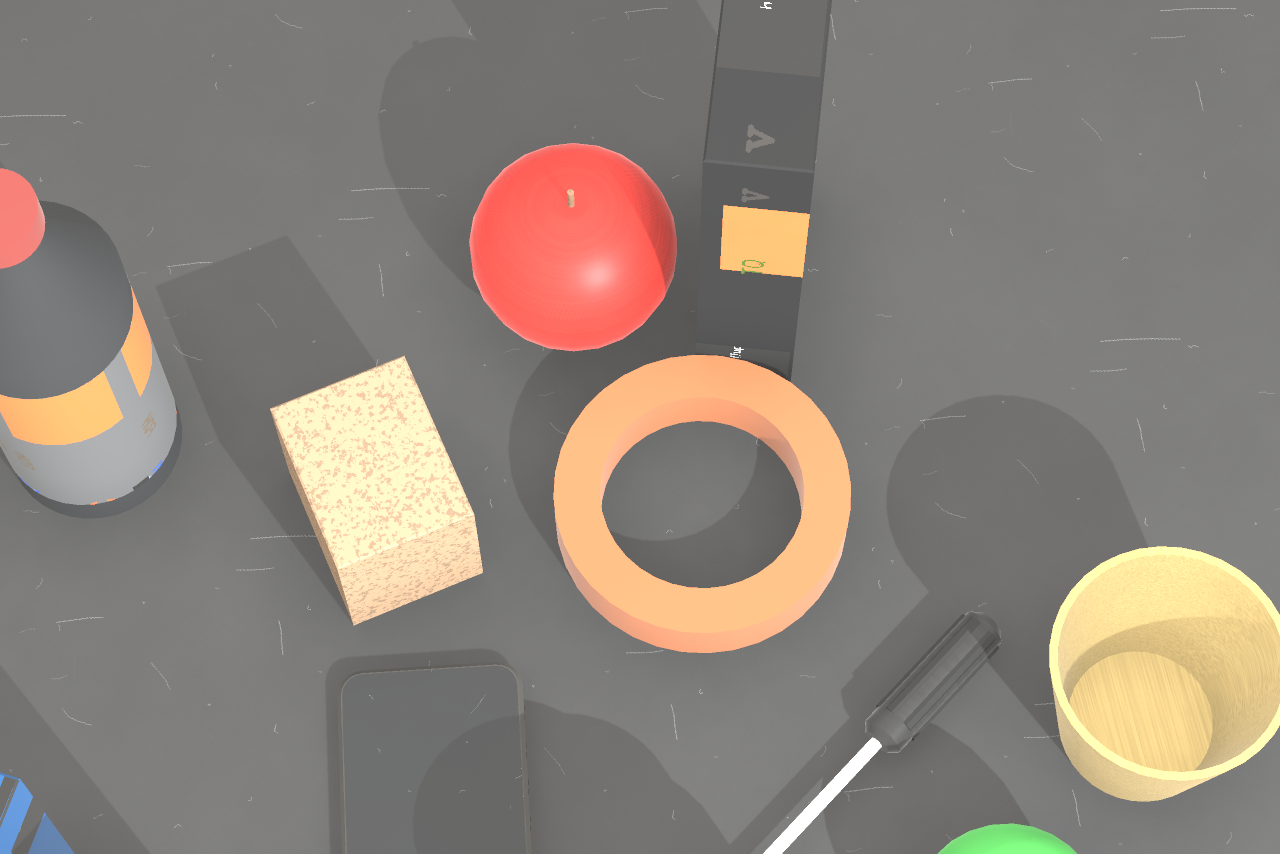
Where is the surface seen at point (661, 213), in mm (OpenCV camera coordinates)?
(8, -80, 1119)

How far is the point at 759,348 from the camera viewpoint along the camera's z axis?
1123 millimetres

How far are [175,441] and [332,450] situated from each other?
0.088 metres

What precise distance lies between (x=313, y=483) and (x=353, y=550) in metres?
0.030

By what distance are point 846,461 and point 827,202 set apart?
4.79 inches

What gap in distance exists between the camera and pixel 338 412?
1.080 meters

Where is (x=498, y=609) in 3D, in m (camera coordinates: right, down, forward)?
(-0.053, 0.068, 1.120)

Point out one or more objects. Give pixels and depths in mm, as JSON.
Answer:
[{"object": "screwdriver", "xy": [911, 705], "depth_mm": 1087}]

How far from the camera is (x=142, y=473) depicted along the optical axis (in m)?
1.115

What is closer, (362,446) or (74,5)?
(362,446)

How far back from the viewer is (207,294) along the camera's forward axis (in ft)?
3.834

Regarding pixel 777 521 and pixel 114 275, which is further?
pixel 777 521

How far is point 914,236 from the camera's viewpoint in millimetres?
1177

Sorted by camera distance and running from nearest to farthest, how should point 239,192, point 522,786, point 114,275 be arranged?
point 114,275 < point 522,786 < point 239,192

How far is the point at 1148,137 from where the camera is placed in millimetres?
1193

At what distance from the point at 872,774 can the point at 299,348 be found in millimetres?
276

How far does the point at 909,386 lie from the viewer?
115.3 centimetres

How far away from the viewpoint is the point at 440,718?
1095mm
